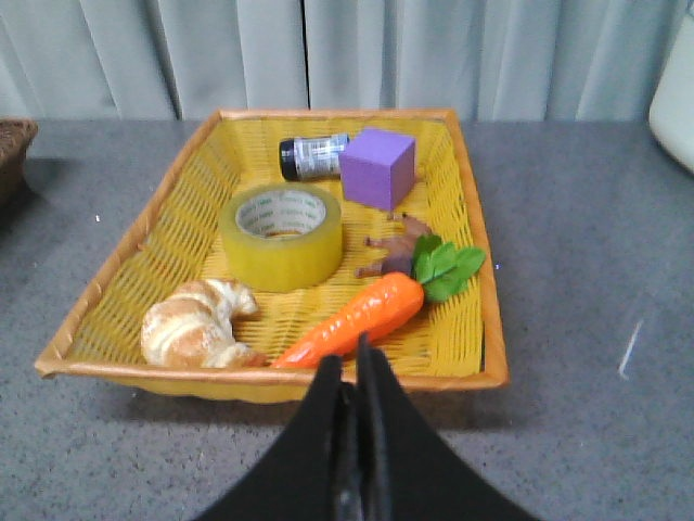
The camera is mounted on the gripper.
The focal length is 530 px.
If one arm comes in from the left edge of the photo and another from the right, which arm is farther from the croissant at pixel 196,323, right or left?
Right.
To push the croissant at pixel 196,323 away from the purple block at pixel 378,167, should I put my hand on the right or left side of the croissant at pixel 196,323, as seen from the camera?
Right.
